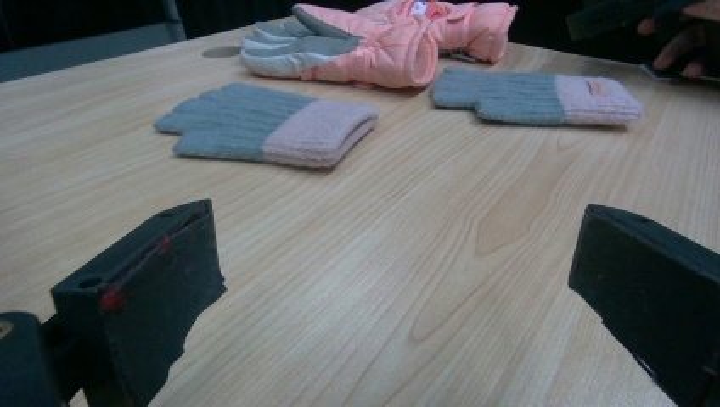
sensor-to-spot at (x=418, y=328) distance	146 mm
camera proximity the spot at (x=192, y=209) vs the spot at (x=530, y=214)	the spot at (x=192, y=209)
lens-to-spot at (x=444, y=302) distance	155 mm
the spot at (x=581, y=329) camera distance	144 mm
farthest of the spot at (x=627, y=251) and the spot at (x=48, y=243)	the spot at (x=48, y=243)
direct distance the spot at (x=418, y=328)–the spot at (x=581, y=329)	64 mm
